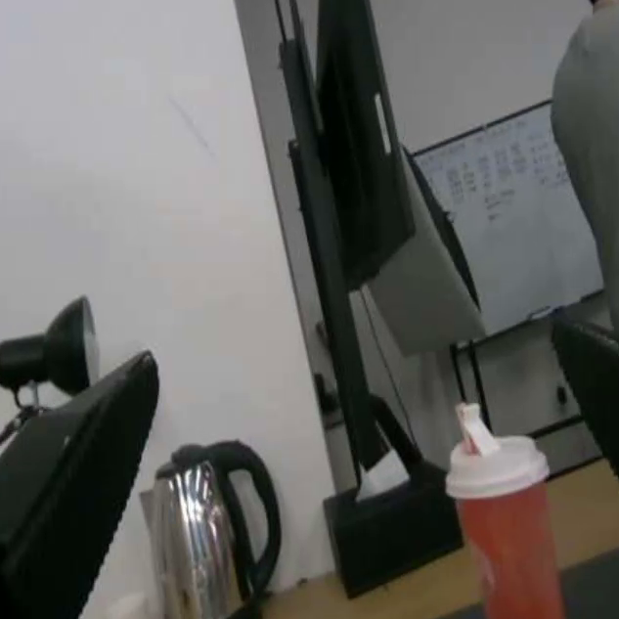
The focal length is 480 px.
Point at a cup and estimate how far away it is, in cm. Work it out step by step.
Position in the image: (497, 488)
Edge pixels: (470, 544), (551, 535)
Size in the image = sqrt((551 - 470)^2 + (544 - 535)^2) = 81 px
True size: about 6.4 cm
Depth = focal length * true size / size in the image = 480 * 6.4 / 81 = 37.9 cm
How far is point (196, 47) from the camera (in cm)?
88.6
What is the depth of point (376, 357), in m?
3.061
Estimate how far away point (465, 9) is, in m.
3.029
